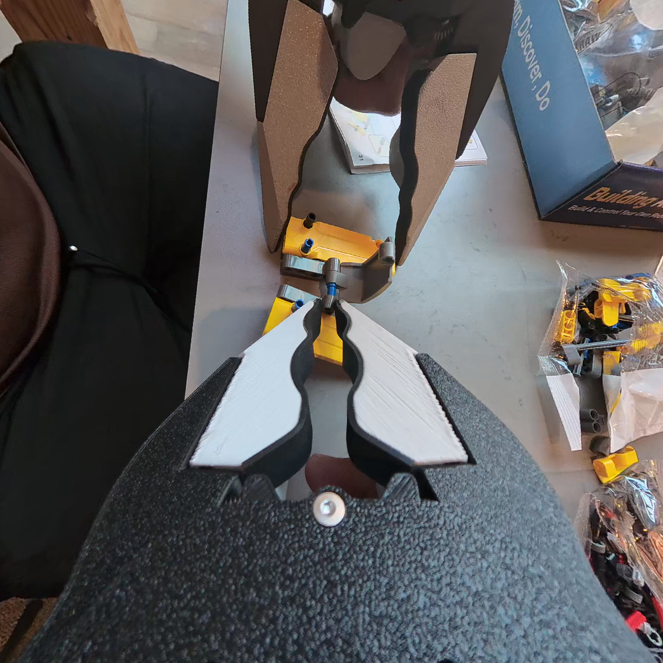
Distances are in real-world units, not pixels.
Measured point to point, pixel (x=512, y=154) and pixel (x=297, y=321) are 26.7 centimetres apart.
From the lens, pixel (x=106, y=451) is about 20.0 centimetres away.
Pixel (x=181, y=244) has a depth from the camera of 31.9 centimetres.
